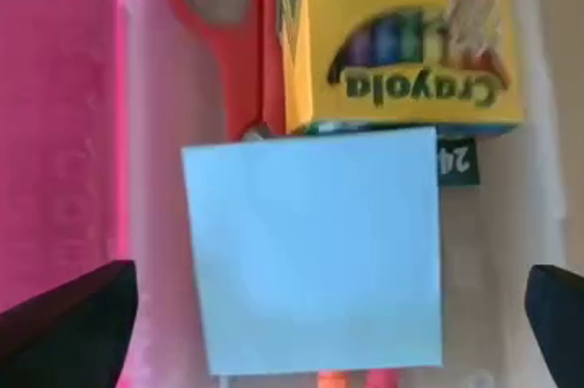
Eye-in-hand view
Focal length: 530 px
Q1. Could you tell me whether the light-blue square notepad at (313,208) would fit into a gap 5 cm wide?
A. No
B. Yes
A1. A

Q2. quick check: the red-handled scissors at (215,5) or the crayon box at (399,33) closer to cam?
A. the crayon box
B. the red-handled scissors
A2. A

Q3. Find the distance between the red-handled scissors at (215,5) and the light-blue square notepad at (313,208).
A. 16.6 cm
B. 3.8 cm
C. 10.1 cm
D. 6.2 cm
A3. C

